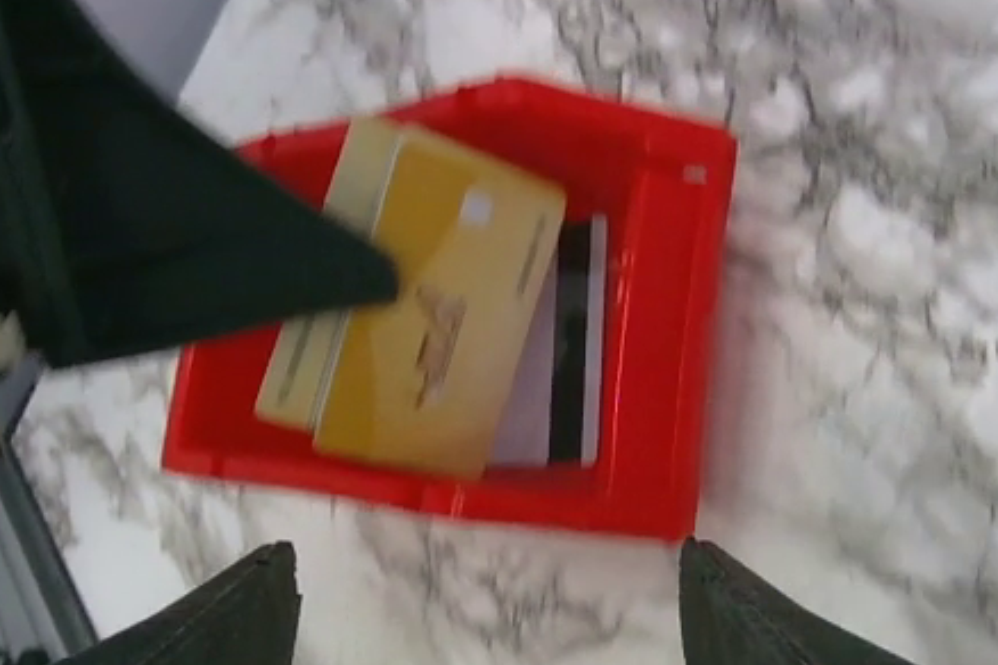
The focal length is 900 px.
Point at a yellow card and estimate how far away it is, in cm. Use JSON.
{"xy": [463, 224], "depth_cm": 24.5}
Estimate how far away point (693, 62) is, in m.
0.297
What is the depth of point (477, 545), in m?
0.326
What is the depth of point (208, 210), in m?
0.207
